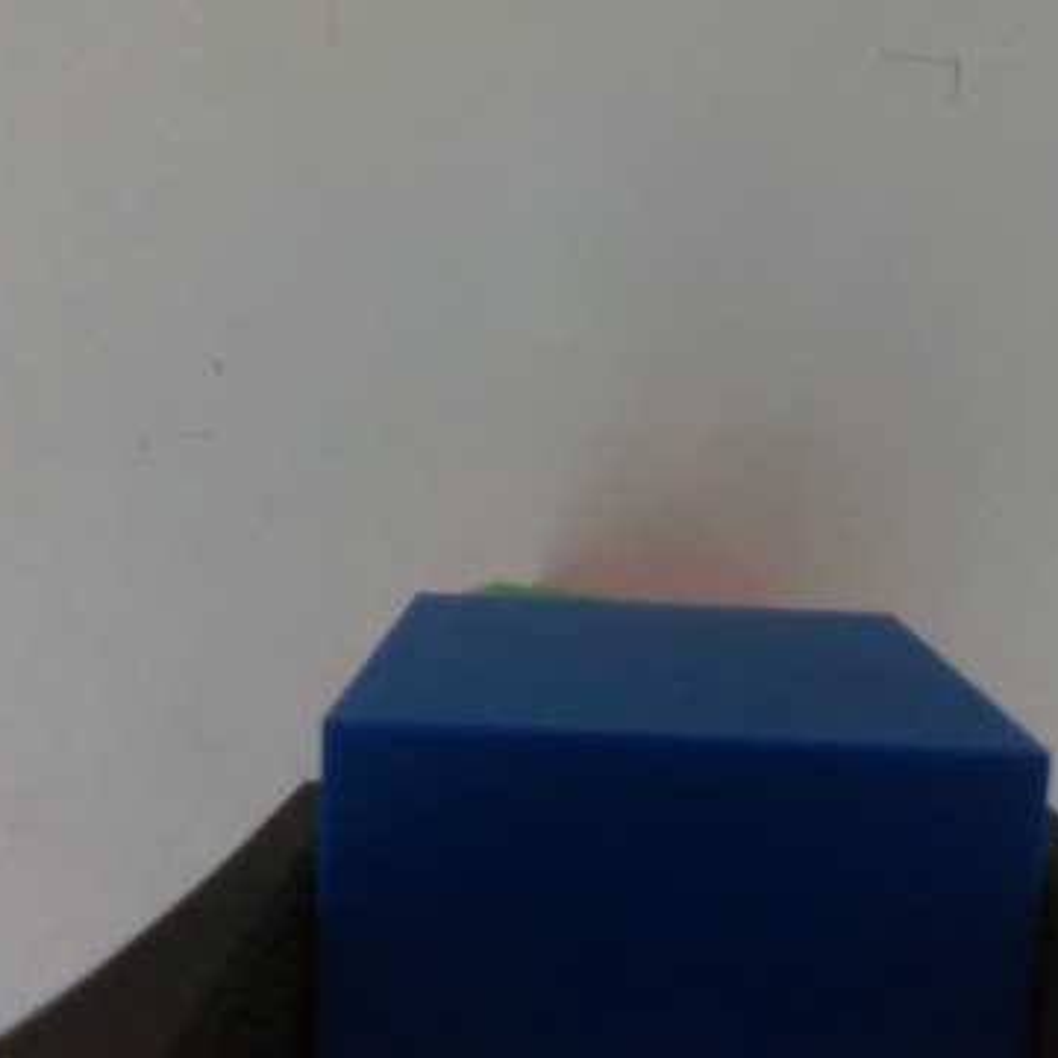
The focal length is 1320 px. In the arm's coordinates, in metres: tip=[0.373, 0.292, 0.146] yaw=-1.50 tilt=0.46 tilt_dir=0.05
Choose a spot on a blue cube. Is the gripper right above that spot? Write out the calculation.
Blue cube: pixel (683, 824)
Spot straight below the gripper: (641, 894)
Error right in the picture ≈ 0.003 m
Error up in the picture ≈ 0.008 m
Picture right, in the arm's axes = (cos(yaw), sin(yaw)) = (cos(-1.50), sin(-1.50)) = (0.071, -0.997)
Picture up, in the arm's axes = (-sin(yaw), cos(yaw)) = (0.997, 0.071)
Move = error right * picture right + error up * picture up = 0.003 * (0.071, -0.997) + 0.008 * (0.997, 0.071) = (0.008, -0.002) m
Target = tip + move = (0.373, 0.292) + (0.008, -0.002) = (0.381, 0.290) m
Distance to move = sqrt(0.008^2 + (-0.002)^2) = 0.008 m
Lined up (within 0.02 m)? 0.008 < 0.02, so yes
